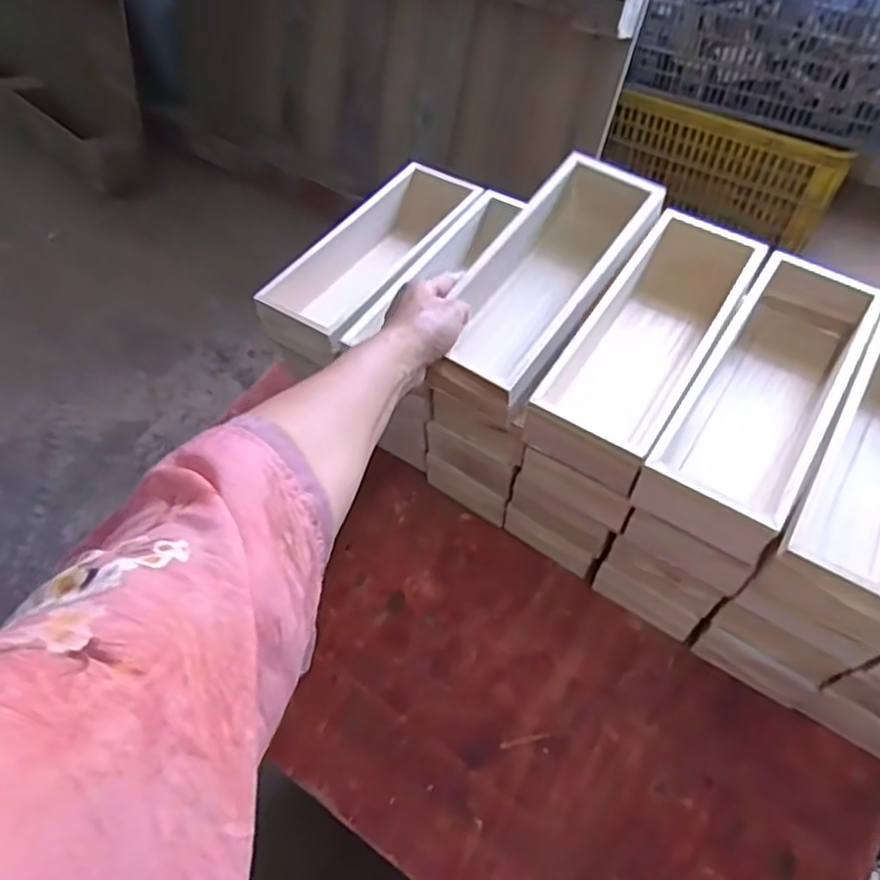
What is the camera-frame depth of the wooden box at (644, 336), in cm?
61.5
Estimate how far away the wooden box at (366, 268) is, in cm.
77.7
